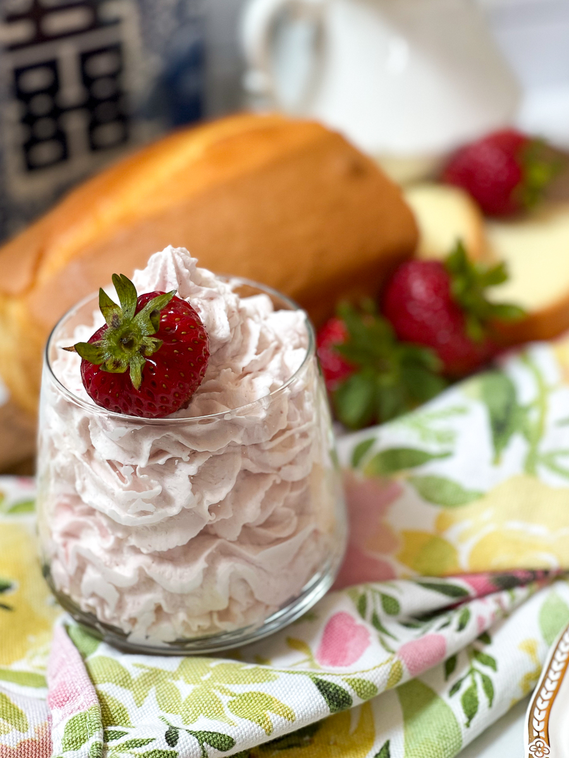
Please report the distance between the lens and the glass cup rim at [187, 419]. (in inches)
10.6 in

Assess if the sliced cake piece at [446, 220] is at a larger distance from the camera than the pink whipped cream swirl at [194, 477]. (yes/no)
yes

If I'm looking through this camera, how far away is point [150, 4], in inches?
18.1 in

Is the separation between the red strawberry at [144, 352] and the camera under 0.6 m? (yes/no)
yes

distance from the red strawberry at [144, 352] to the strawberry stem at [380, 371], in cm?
15.6 cm

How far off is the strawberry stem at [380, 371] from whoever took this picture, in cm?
40.6 cm

